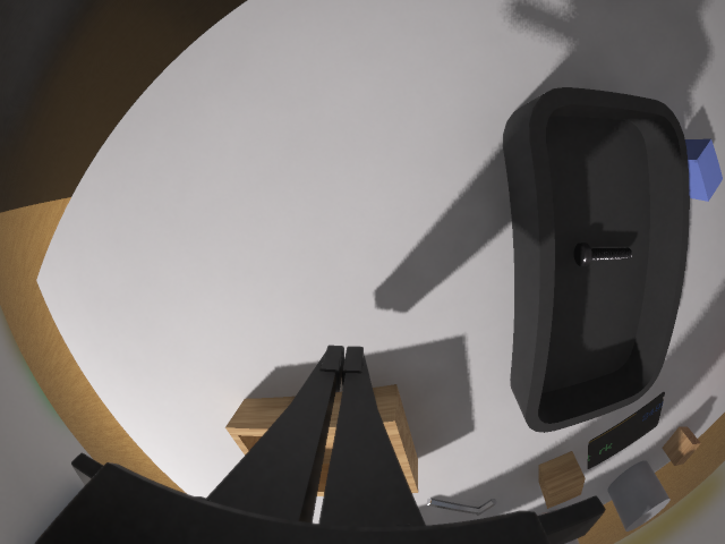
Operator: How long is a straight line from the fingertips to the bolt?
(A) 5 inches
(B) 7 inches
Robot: (A)
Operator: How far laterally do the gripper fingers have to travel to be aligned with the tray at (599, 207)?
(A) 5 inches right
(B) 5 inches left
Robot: (A)
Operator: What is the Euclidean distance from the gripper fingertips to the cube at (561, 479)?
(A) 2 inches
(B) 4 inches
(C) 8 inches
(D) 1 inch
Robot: (C)
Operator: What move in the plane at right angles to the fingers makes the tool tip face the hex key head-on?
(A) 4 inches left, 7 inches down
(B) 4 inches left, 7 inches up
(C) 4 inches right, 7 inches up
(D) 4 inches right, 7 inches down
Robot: (D)
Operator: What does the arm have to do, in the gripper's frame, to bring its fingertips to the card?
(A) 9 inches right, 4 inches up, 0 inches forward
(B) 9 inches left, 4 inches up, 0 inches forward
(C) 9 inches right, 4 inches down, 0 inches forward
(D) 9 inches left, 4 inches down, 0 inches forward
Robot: (C)
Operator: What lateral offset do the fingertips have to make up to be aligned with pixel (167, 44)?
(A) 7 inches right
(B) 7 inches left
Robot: (B)
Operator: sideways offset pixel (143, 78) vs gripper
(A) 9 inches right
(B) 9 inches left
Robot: (B)
